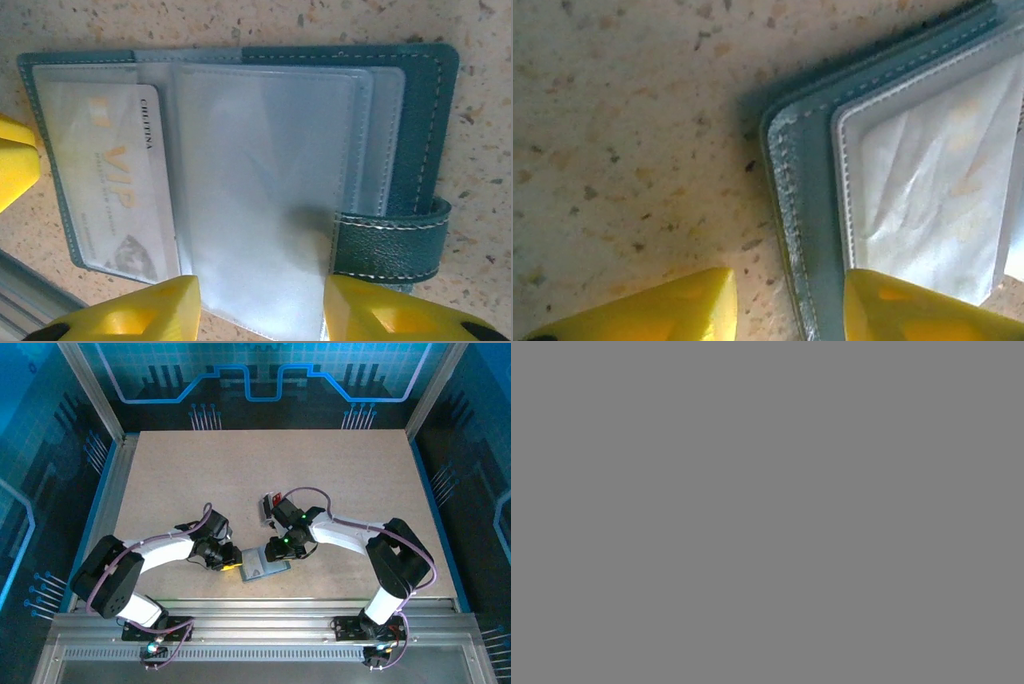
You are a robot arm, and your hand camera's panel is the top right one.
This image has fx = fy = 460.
### my fingertips and the card holder at (785, 150), less than 0.05 m apart?
yes

